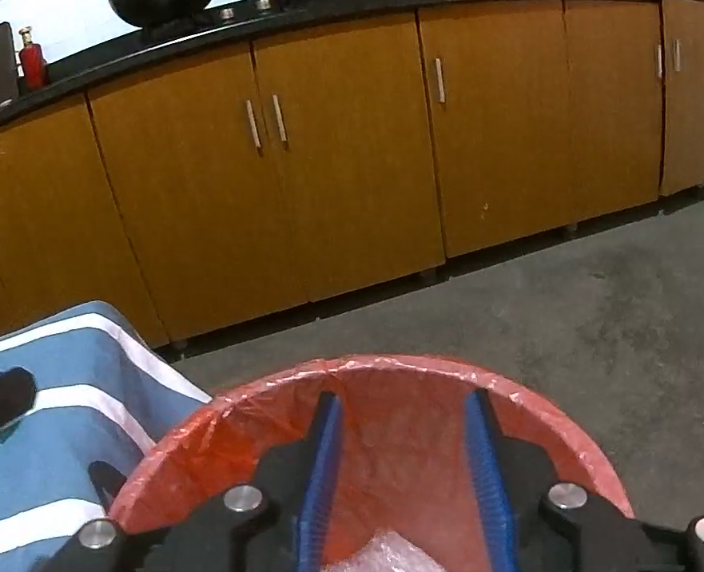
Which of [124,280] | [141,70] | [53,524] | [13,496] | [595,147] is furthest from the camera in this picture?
[595,147]

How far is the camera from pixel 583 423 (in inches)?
32.07

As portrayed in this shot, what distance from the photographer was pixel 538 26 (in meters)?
1.036

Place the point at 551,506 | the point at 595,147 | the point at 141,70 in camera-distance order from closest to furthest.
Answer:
the point at 551,506, the point at 141,70, the point at 595,147

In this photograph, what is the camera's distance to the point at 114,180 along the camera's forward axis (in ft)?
3.238

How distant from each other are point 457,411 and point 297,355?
89.9cm

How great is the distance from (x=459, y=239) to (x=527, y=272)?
21.4cm

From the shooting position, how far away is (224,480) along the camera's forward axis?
301mm

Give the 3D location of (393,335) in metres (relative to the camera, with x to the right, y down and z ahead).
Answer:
(0.099, 0.118, 1.174)

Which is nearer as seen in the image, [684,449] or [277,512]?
[277,512]

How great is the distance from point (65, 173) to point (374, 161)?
719 mm

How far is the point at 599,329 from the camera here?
3.349ft

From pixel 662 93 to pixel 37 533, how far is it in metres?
1.647

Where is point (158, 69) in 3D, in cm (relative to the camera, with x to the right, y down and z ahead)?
(-41.8, -45.0, 90.9)

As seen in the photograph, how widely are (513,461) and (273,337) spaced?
119.1 cm

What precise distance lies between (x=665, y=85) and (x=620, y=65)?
0.204 meters

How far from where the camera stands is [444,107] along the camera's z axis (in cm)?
109.0

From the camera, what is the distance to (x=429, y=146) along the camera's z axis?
1.128m

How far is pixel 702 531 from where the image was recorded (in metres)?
0.059

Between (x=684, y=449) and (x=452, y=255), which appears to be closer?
(x=684, y=449)

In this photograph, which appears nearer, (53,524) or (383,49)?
(53,524)

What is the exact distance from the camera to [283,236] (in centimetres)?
114.8

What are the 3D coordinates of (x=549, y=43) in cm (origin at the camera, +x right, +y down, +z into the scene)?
(48.5, -61.8, 106.0)
